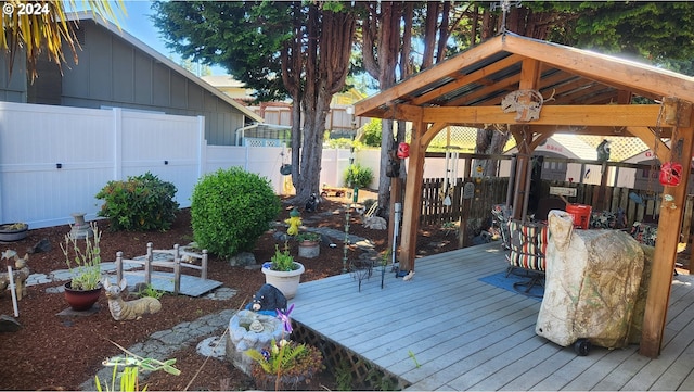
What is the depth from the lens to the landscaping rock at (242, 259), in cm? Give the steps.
Opposite edges: (228, 262), (255, 258)
Actual size parallel to the image plane ≈ 39.4 cm
Apparent size = √((255 − 228)² + (262 − 258)²) = 27 px
Focal length ≈ 440 px
Distance from the camera = focal length × actual size ÷ apparent size = 440 × 39.4 ÷ 27 = 642.1 cm
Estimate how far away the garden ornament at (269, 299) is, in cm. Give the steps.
Opposite edges: (245, 307), (287, 307)
Actual size parallel to the image plane ≈ 37.7 cm
Apparent size = 287 − 245 = 42 px
Distance from the camera = focal length × actual size ÷ apparent size = 440 × 37.7 ÷ 42 = 395.0 cm
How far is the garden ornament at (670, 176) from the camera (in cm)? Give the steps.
Opposite edges: (670, 161), (670, 187)
Actual size parallel to the image plane ≈ 20.3 cm
Apparent size = 187 − 161 = 26 px
Distance from the camera = focal length × actual size ÷ apparent size = 440 × 20.3 ÷ 26 = 343.5 cm
